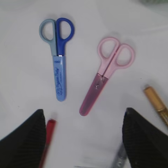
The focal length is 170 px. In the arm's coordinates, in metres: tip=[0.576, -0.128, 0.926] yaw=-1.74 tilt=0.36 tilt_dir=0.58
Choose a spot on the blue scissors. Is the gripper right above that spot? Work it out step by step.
Blue scissors: pixel (57, 61)
Where the gripper would land: (103, 80)
Gap right in the image ≈ -0.070 m
Gap up in the image ≈ 0.027 m
Image right, in the arm's axes = (cos(yaw), sin(yaw)) = (cos(-1.74), sin(-1.74)) = (-0.168, -0.986)
Image up, in the arm's axes = (-sin(yaw), cos(yaw)) = (0.986, -0.168)
Move = gap right · image right + gap up · image up = -0.070 · (-0.168, -0.986) + 0.027 · (0.986, -0.168) = (0.038, 0.064) m
New position = tip + move = (0.576, -0.128) + (0.038, 0.064) = (0.614, -0.064) m
Length of the move = √(0.038² + 0.064²) = 0.074 m
Lined up (within 0.02 m)? 0.074 ≥ 0.02, so no
